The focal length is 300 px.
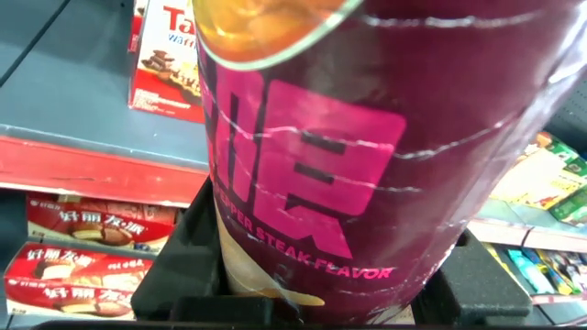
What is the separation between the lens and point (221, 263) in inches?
3.20

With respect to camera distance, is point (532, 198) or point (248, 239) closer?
point (248, 239)

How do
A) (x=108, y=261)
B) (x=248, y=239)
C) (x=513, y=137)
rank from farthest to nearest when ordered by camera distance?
1. (x=108, y=261)
2. (x=248, y=239)
3. (x=513, y=137)

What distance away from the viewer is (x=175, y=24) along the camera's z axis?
242mm

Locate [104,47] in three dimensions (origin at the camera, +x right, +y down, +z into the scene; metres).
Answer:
(-0.208, -0.130, 0.332)

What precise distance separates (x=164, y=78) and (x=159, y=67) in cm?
1.1

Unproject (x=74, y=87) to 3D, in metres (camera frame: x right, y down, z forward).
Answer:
(-0.197, -0.070, 0.272)

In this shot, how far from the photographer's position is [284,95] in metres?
0.044

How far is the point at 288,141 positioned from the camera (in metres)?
0.048

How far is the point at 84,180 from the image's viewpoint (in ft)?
0.780

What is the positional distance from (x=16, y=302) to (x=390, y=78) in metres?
0.580

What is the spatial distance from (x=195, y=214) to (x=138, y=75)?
22.5 centimetres

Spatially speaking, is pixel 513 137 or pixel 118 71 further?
pixel 118 71

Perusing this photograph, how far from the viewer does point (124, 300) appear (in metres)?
0.440

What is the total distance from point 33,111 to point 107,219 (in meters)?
0.312

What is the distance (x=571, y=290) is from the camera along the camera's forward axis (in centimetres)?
117.2

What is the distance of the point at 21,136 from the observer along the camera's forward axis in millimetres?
218

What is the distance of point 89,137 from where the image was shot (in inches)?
9.56

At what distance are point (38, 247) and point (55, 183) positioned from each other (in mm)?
271

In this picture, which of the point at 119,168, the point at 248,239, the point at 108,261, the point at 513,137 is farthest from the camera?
the point at 108,261

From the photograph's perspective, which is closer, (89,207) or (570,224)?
(89,207)

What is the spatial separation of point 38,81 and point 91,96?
1.54 inches

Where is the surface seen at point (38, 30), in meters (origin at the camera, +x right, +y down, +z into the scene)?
(-0.255, -0.135, 0.302)
